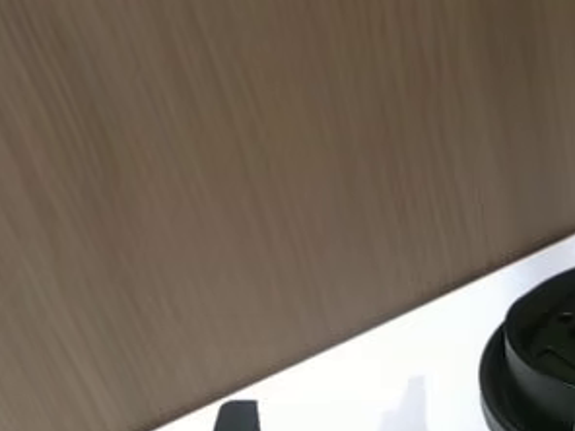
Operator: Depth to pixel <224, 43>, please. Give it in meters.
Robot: 0.349
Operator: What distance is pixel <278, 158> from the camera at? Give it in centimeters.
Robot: 37.5
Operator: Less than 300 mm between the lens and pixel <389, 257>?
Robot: no
